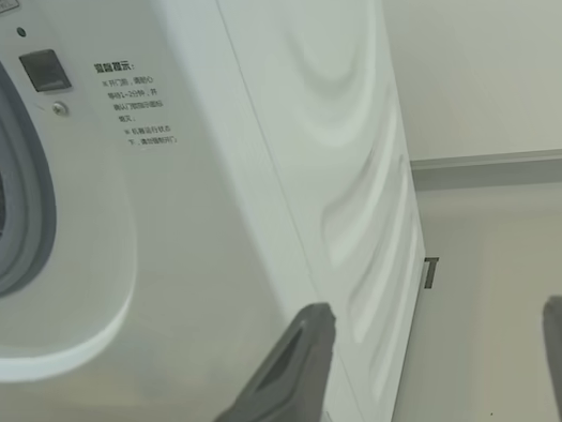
farther from camera: the surface at 438,410 or the surface at 125,65? Answer in a sentence. The surface at 438,410 is more distant.
Based on this photo, what's the distance between the surface at 125,65 and the surface at 490,39? Tell me briefly. Estimated: 675 millimetres.
For this image, determine the depth of the surface at 479,273. Answer in a sentence. That's 776 millimetres.
Tell me which of the surface at 490,39 and the surface at 281,144 is more distant from the lens. Answer in a sentence. The surface at 490,39 is the farther one.
Find the distance between the surface at 435,200 and the camera. Tell me briefly. About 989 millimetres.
Distance between the surface at 281,144 and the surface at 23,96 please
Tell me briefly. Best guess: 146 millimetres.
